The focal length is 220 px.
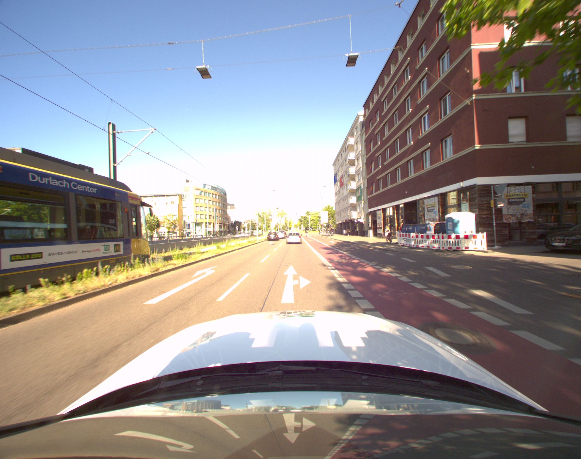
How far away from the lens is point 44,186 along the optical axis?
5.22 meters

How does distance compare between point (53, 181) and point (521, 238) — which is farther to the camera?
point (521, 238)

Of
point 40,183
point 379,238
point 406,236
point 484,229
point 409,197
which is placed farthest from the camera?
point 379,238

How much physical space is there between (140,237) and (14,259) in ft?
14.1

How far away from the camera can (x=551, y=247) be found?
35.4ft

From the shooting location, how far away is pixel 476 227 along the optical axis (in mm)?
13643

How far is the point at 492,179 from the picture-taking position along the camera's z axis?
13481 mm

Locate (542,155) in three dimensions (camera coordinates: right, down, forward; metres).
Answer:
(15.36, -4.43, 13.49)

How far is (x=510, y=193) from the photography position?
44.0 ft

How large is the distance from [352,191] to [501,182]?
30.2 meters

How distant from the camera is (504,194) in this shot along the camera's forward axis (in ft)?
44.0

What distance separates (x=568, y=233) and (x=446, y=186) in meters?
6.95

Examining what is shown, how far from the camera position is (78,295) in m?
4.72

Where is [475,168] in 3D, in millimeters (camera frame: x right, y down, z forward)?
(11345, -3713, 13633)

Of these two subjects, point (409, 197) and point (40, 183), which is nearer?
point (40, 183)

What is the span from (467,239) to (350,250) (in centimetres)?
698

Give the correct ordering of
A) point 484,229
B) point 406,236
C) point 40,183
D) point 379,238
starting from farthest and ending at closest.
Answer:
point 379,238
point 406,236
point 484,229
point 40,183

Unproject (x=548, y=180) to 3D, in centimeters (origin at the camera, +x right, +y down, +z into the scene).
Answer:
(1569, -292, 1343)

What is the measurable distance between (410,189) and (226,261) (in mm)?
19025

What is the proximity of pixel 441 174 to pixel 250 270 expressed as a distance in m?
16.6

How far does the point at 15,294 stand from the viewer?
4.68 metres

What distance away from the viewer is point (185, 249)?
55.8ft
